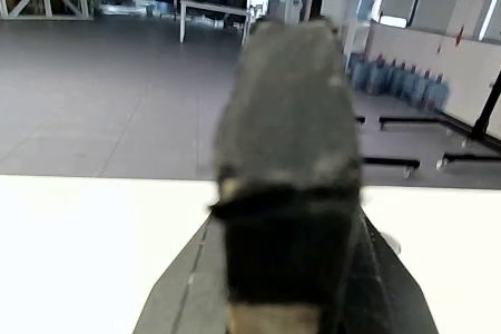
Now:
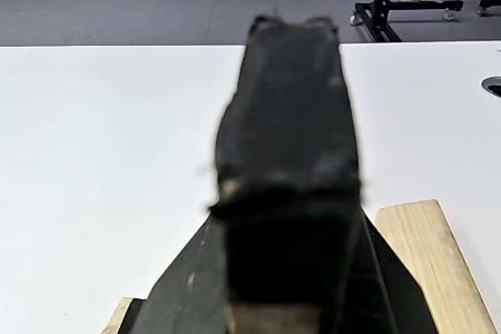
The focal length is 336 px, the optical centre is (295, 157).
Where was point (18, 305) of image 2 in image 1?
out of view
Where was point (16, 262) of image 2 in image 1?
out of view
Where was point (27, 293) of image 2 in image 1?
out of view
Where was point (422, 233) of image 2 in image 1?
out of view
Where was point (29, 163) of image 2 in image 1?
out of view
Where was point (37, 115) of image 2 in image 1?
out of view
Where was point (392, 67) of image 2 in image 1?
hidden
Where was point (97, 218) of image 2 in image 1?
out of view
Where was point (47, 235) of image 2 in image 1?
out of view
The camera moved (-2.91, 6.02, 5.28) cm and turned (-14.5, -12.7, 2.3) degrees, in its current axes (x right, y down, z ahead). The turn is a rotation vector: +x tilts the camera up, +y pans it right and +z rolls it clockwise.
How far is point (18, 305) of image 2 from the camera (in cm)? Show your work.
Same point in image 1: out of view, so can't triangulate
Depth by eye ~ 17.9 cm
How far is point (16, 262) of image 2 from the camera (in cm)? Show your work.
Same point in image 1: out of view, so can't triangulate
Depth by eye ~ 20.0 cm
